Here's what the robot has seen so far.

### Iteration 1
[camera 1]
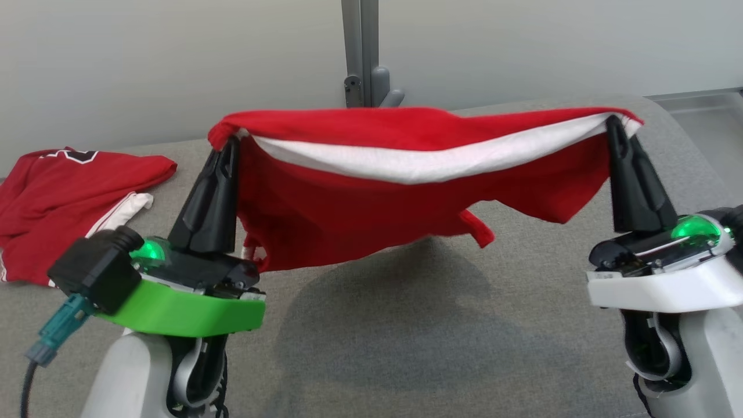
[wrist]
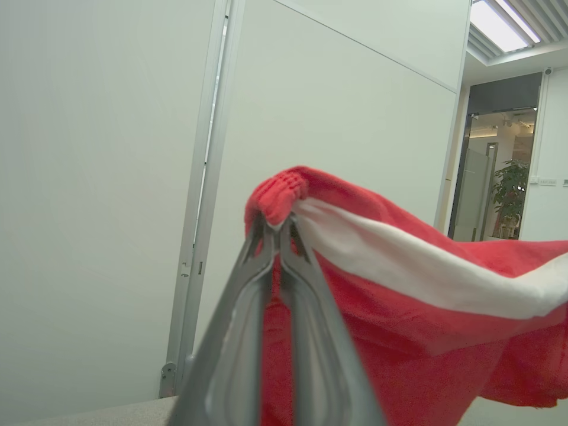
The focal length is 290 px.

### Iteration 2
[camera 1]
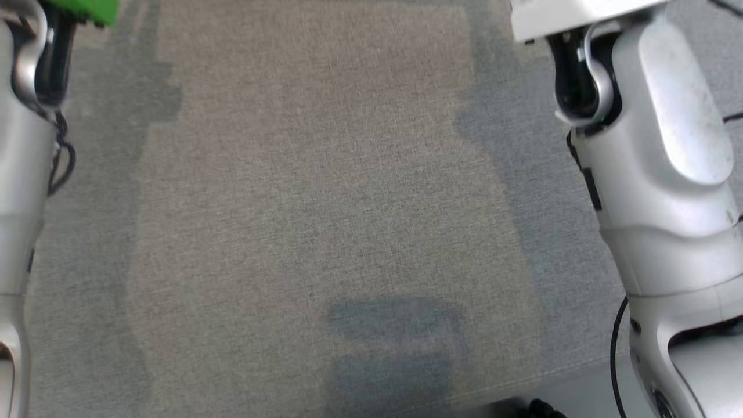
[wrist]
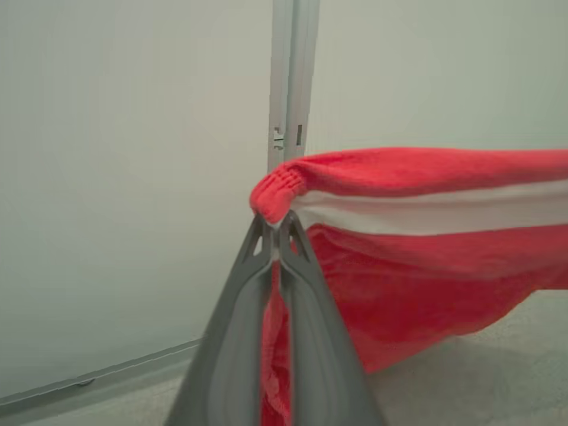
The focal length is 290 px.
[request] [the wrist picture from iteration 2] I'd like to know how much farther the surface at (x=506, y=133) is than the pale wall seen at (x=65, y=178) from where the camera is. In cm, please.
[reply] 33.5
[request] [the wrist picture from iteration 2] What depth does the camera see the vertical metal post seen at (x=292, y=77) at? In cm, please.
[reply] 43.1
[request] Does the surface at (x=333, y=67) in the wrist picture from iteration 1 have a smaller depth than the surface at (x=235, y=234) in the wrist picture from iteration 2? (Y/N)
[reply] N
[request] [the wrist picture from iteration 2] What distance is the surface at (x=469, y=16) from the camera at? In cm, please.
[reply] 51.1
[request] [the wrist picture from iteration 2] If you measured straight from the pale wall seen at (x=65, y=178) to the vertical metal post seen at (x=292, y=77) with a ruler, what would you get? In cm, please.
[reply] 34.6
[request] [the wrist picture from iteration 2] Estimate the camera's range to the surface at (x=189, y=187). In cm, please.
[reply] 43.3
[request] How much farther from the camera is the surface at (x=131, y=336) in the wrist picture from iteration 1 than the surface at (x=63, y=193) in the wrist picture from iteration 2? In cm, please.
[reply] 32.8
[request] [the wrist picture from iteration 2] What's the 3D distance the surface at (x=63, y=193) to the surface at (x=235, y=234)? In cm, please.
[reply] 25.8
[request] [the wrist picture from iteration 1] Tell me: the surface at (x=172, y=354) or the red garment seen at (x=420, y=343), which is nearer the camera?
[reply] red garment seen at (x=420, y=343)
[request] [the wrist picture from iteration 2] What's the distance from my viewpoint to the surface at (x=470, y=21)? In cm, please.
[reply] 51.6
